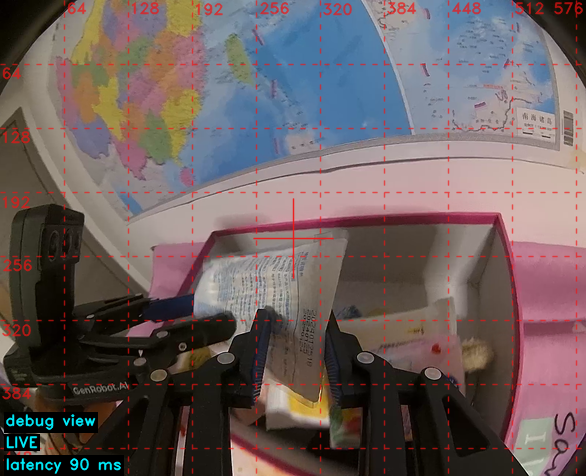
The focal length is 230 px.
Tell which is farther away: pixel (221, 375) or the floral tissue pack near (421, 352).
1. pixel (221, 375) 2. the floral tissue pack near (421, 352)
2
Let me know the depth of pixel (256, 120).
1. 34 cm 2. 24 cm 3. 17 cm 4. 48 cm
3
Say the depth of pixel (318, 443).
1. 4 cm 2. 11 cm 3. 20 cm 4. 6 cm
2
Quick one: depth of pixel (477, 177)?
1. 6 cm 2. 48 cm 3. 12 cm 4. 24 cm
3
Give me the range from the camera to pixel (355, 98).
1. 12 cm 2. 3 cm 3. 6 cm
1
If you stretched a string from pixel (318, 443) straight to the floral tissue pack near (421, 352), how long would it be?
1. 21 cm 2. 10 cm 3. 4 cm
2
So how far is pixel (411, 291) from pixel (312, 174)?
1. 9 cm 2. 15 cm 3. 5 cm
2
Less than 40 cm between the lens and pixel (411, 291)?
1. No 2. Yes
2
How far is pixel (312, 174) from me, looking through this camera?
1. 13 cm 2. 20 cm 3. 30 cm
2
